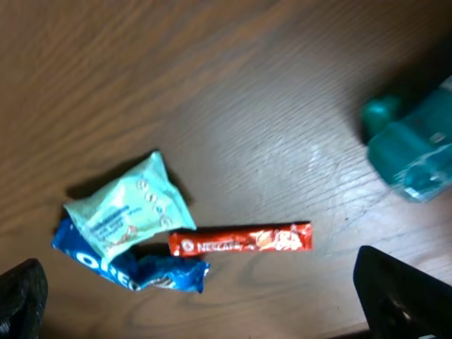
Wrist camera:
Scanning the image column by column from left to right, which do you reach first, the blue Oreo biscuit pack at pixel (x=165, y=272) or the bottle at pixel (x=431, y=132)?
The blue Oreo biscuit pack.
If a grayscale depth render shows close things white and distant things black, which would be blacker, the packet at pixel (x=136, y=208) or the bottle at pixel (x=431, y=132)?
The packet.
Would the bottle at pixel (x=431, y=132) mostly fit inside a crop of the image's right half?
Yes.
